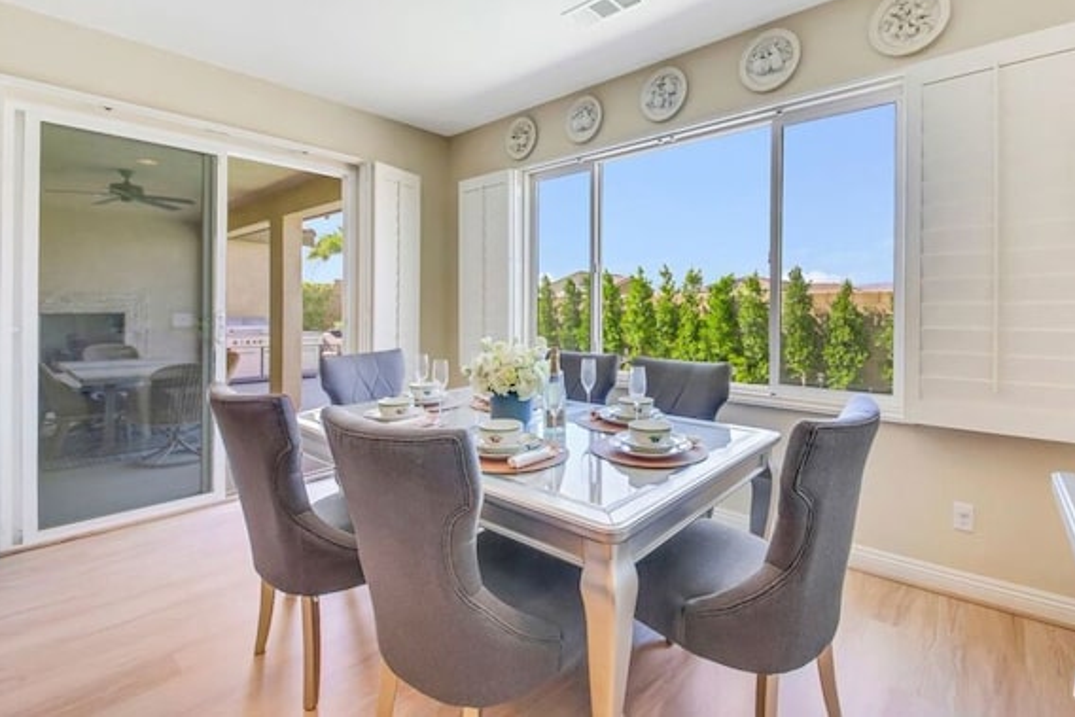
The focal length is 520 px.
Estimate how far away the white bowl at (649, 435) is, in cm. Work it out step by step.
Endpoints: (627, 432), (671, 432)
Physical size ≈ 14.1 cm
Size in the image = 671 − 627 = 44 px
Depth = focal length × physical size / size in the image = 520 × 14.1 / 44 = 166.6 cm
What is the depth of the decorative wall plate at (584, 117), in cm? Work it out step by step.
Endpoints: (584, 95), (584, 144)
Physical size ≈ 33.1 cm
Size in the image = 144 − 95 = 49 px
Depth = focal length × physical size / size in the image = 520 × 33.1 / 49 = 351.3 cm
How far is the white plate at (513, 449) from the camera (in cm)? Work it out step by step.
Endpoints: (475, 445), (542, 444)
Physical size ≈ 20.4 cm
Size in the image = √((542 − 475)² + (445 − 444)²) = 67 px
Depth = focal length × physical size / size in the image = 520 × 20.4 / 67 = 158.3 cm
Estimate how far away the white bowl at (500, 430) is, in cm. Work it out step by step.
Endpoints: (478, 431), (523, 431)
Physical size ≈ 14.2 cm
Size in the image = 523 − 478 = 45 px
Depth = focal length × physical size / size in the image = 520 × 14.2 / 45 = 164.1 cm
